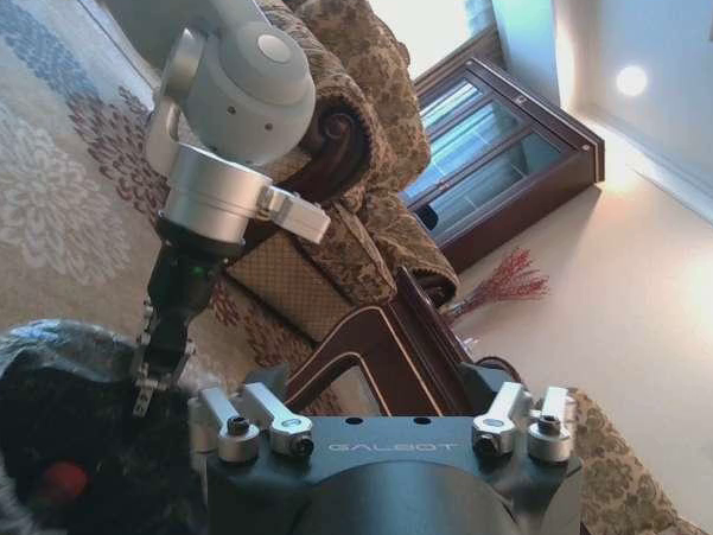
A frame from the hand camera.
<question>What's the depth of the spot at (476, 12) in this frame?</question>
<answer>About 3.96 metres</answer>
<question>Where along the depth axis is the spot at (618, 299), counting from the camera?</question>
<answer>About 2.96 metres</answer>
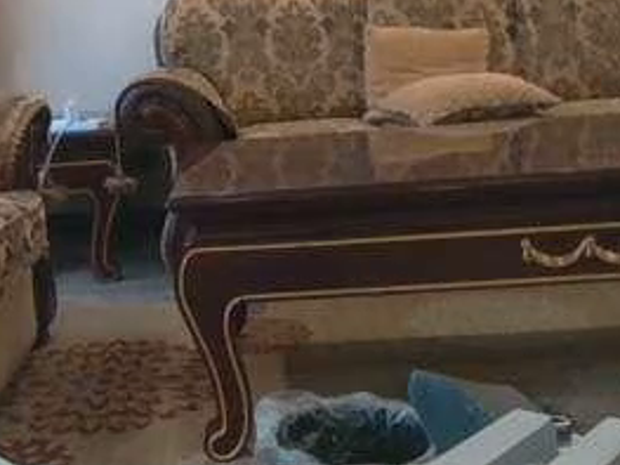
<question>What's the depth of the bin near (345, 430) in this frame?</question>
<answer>About 1.35 metres</answer>
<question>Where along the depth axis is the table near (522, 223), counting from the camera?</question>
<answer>About 1.72 metres</answer>
